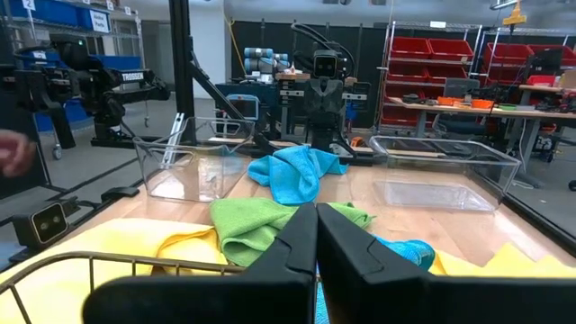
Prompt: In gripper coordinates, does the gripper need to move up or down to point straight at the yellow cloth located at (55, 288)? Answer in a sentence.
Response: In the end effector's frame, the vertical direction toward the yellow cloth located at (55, 288) is down.

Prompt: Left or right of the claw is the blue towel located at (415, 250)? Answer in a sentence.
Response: The blue towel located at (415, 250) lies to the gripper's right.

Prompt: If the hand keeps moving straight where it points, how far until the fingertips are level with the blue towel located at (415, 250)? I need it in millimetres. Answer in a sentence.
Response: The approach-axis offset between the TCP and the blue towel located at (415, 250) is 162 mm.

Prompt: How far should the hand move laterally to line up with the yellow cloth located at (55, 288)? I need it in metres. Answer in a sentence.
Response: Measured left/right from the fingertips, the yellow cloth located at (55, 288) sits 0.258 m left.

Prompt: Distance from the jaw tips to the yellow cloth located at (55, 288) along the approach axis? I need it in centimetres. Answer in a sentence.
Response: The forward offset of the yellow cloth located at (55, 288) from the gripper's fingertips along the tool axis is 14.2 cm.

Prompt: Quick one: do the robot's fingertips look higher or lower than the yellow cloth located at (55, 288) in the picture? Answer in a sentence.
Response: The robot's fingertips are higher in the picture.

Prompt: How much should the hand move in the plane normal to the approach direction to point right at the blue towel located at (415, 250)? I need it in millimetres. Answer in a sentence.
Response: Aligning the claw with the blue towel located at (415, 250) in the tool frame takes 123 mm right and 141 mm down.

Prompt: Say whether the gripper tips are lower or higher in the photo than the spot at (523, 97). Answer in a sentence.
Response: The gripper tips are lower in the photo.

